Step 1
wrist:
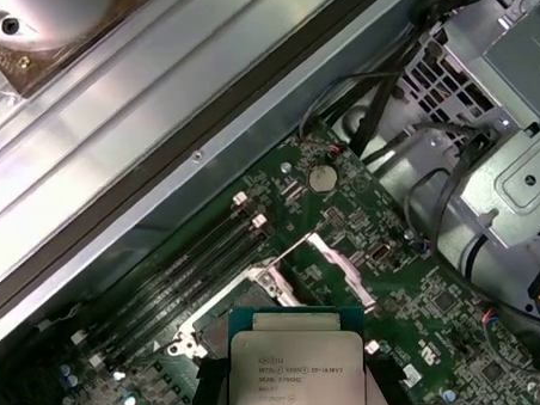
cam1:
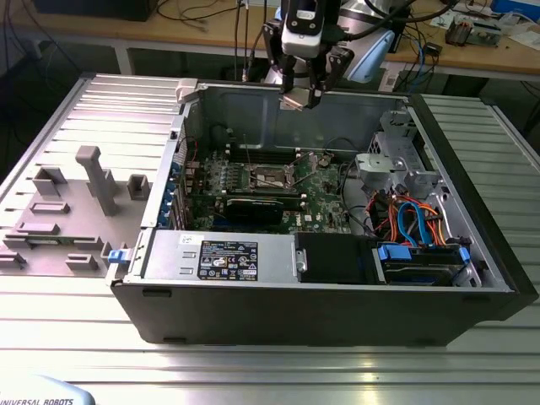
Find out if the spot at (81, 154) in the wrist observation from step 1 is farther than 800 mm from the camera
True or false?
false
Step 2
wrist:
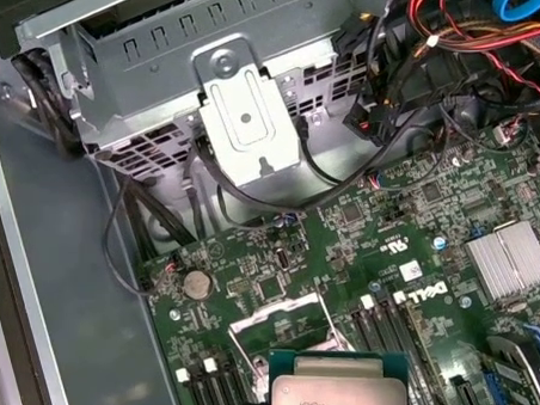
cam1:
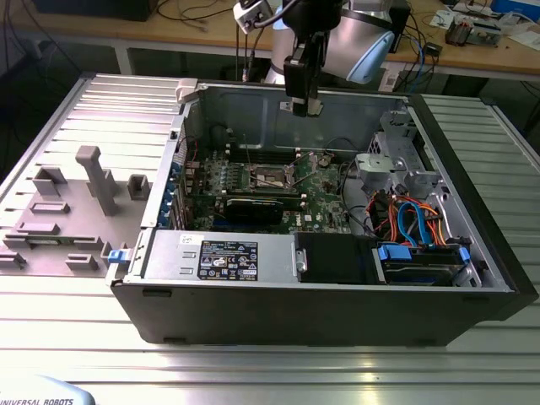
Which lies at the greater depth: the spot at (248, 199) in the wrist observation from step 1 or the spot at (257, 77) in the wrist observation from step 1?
the spot at (248, 199) in the wrist observation from step 1
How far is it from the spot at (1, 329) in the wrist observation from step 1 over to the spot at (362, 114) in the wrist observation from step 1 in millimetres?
275 mm
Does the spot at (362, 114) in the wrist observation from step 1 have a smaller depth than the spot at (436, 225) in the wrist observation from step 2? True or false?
false
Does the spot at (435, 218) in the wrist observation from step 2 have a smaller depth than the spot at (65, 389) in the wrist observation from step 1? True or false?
true
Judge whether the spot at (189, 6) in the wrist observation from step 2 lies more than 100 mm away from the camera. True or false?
true
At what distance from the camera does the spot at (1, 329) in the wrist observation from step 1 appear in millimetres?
194 mm
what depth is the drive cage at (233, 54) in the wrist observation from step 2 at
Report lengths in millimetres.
184 mm
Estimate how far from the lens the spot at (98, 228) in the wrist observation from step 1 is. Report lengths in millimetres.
195 mm
